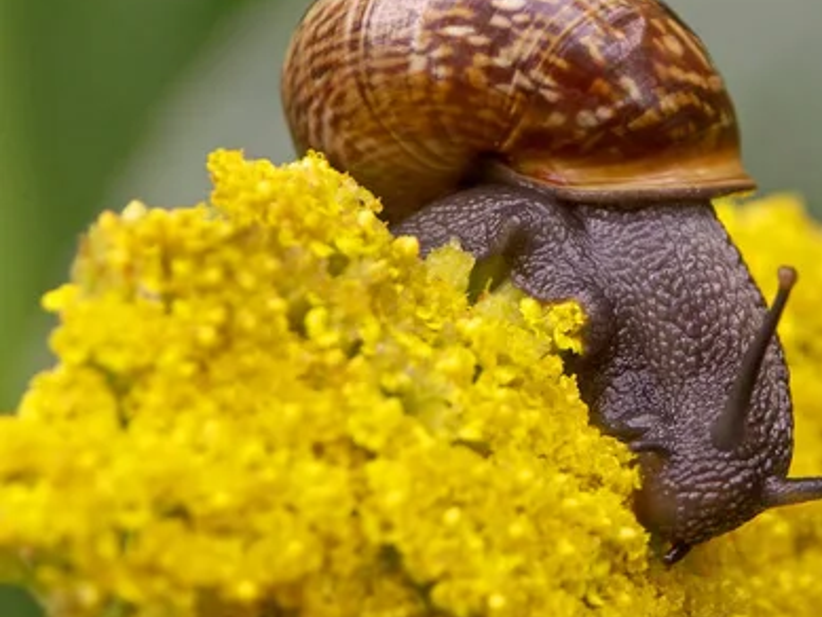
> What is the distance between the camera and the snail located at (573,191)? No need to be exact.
0.11m
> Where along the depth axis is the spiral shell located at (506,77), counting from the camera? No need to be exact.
0.10m
